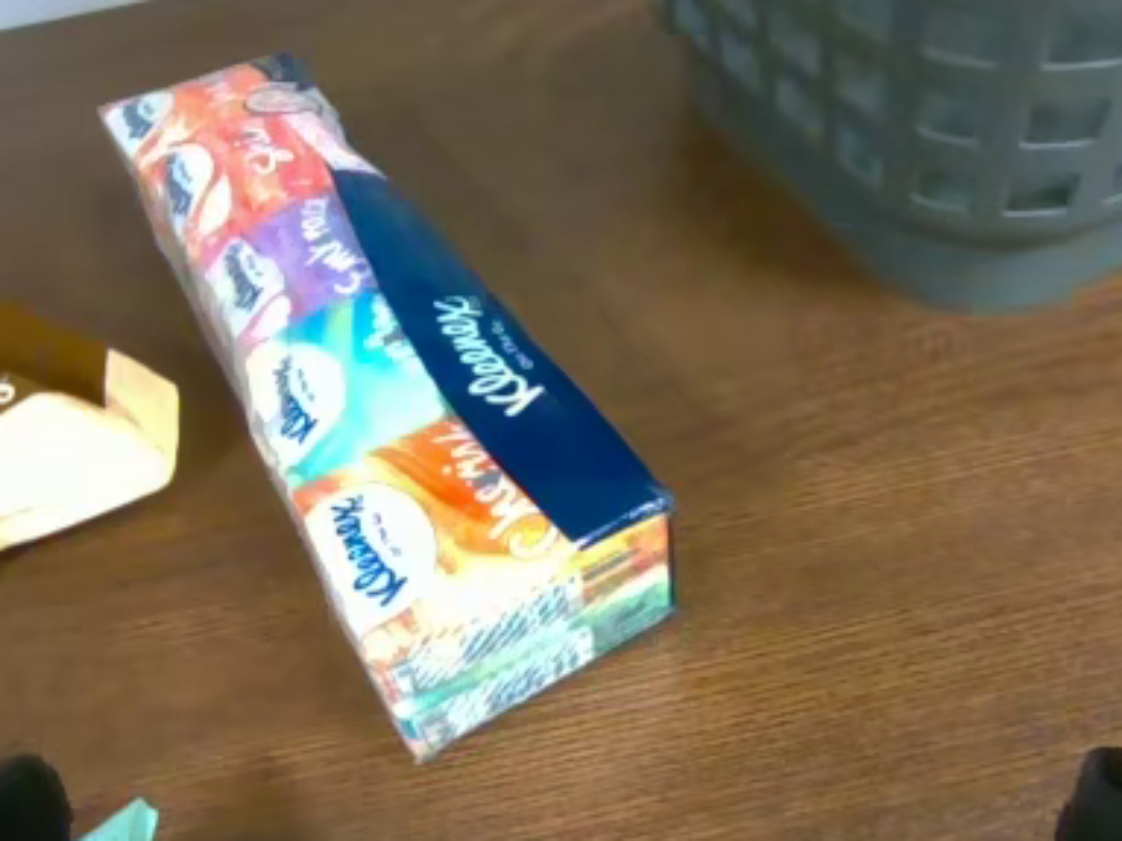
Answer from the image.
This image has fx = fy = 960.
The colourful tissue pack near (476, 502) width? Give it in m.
0.070 m
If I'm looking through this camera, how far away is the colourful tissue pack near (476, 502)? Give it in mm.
Close to 207 mm.
